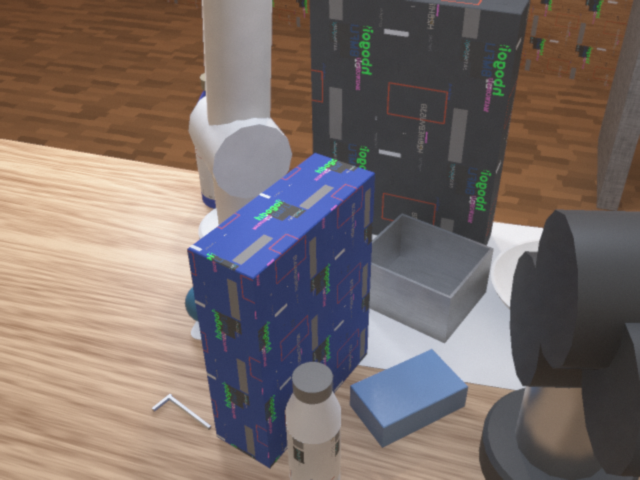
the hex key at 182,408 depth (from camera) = 0.656 meters
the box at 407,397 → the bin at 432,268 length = 0.217 meters
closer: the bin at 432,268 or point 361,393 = point 361,393
